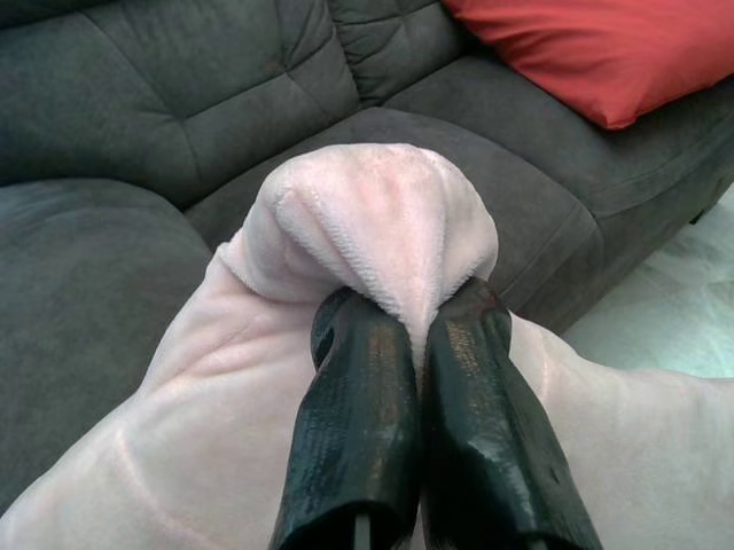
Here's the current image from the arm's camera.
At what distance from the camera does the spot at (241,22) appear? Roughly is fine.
79 centimeters.
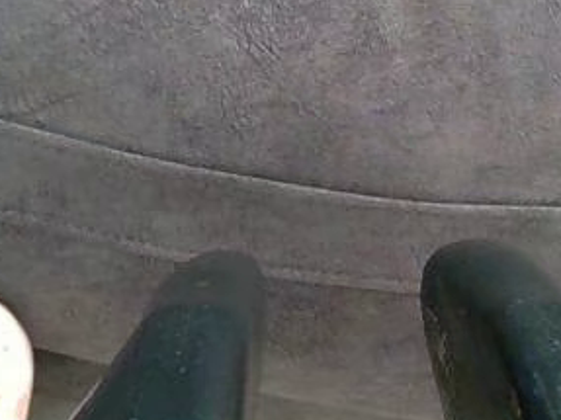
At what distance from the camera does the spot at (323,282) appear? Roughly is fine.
29 centimeters.
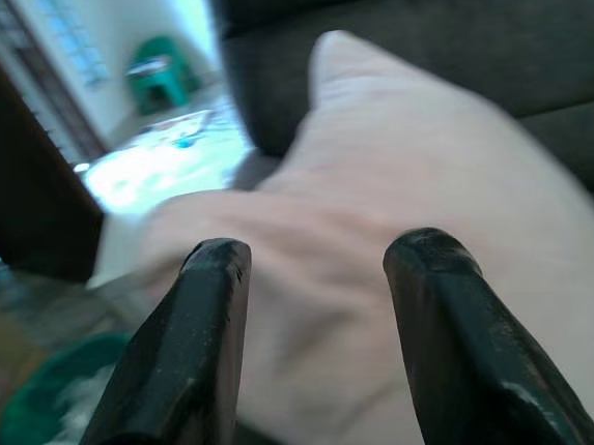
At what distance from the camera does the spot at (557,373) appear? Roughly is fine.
6 centimeters.
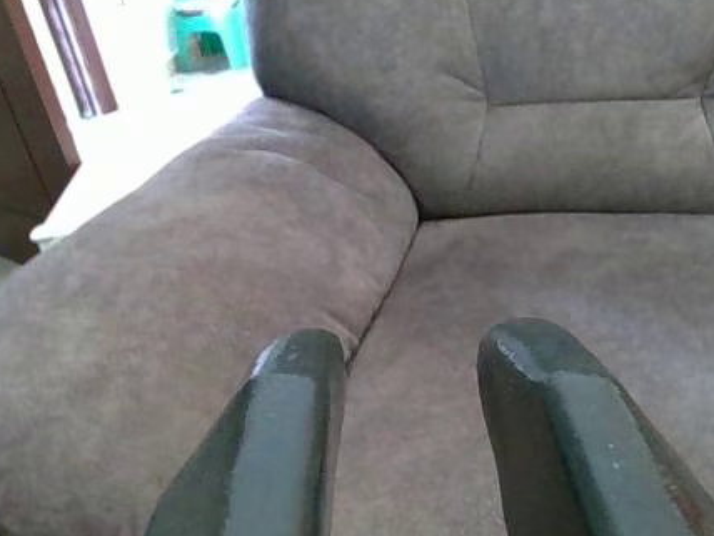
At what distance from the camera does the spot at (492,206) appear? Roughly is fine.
77 centimeters.
